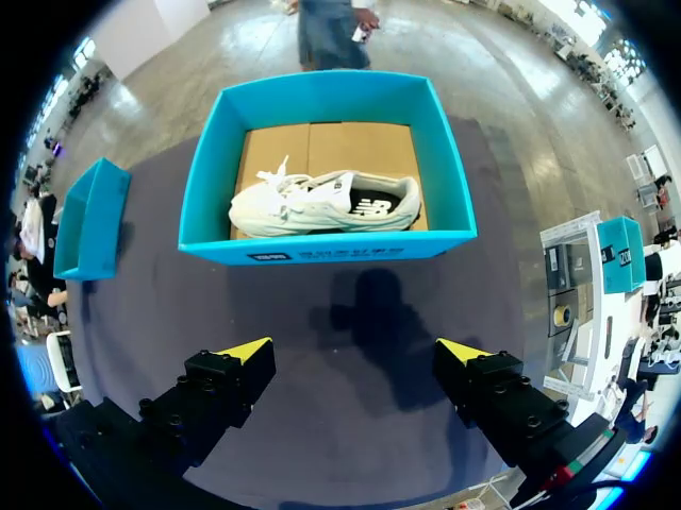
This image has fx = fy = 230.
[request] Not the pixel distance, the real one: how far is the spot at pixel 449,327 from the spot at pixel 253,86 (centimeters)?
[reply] roughly 55 centimeters
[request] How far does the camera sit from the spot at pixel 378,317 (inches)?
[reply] The spot at pixel 378,317 sits about 14 inches away.
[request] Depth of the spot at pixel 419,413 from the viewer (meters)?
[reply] 0.33 meters, roughly.
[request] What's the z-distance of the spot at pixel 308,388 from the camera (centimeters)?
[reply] Approximately 33 centimeters.
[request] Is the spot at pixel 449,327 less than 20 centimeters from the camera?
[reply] no
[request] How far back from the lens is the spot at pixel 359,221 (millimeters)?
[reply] About 275 millimeters.
